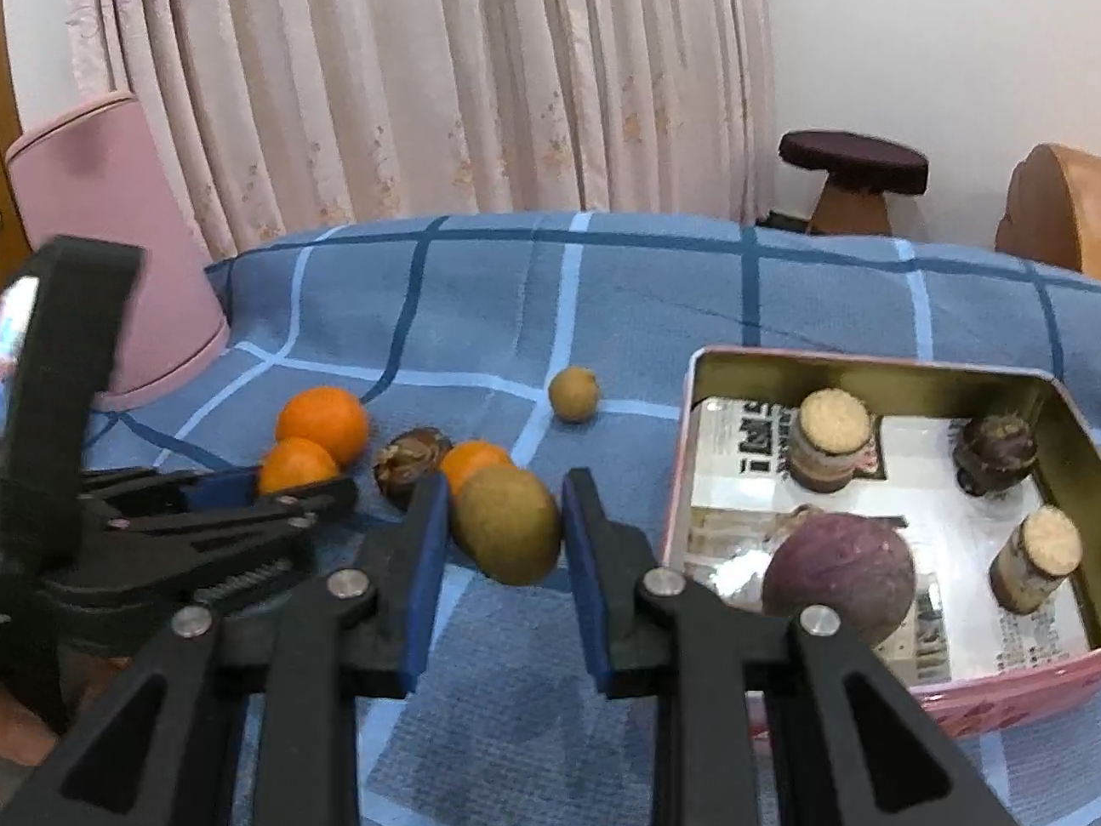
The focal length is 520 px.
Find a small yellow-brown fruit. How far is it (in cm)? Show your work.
Position in the image: (504, 518)
Opposite edges: (472, 558), (548, 491)
Apparent span = sqrt((548 - 472)^2 + (558 - 491)^2) = 101 px
Actual span ≈ 2.1 cm
Depth = focal length * actual span / apparent span = 520 * 2.1 / 101 = 10.8 cm
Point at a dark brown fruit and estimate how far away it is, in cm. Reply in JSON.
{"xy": [414, 453], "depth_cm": 22.2}
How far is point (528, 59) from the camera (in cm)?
116.6
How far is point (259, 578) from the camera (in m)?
0.12
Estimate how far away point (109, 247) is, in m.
0.10
